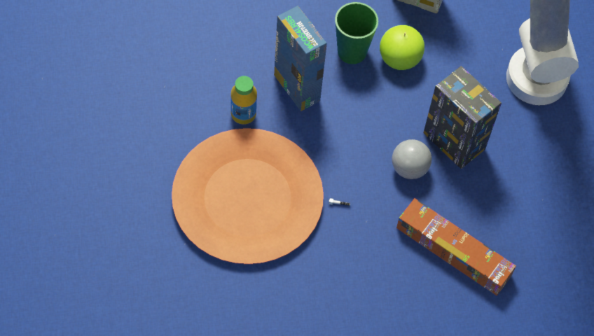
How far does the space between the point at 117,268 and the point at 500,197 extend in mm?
651

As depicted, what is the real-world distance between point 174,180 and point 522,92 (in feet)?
2.042

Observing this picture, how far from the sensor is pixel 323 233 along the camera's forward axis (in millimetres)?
2242

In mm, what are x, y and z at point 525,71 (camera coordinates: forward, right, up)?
(2356, 396, 167)

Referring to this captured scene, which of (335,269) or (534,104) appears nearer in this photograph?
(335,269)

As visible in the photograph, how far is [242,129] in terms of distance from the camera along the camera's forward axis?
2.310m

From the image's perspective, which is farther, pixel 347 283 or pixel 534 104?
pixel 534 104

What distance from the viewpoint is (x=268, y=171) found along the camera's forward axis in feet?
7.501

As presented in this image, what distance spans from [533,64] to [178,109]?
608 millimetres

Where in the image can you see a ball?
[411, 159]

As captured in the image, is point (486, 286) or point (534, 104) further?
point (534, 104)

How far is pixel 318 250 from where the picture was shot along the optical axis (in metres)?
2.227

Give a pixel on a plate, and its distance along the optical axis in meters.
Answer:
[247,196], 2.263 meters

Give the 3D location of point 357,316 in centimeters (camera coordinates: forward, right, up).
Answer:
(217.6, 9.7, -23.8)

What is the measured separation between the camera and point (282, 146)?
2300 mm

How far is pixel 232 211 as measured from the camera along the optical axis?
224.9 centimetres

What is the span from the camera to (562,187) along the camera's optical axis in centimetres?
230.1

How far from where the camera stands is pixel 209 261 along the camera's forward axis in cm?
220.9

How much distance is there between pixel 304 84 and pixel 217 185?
22.3 centimetres
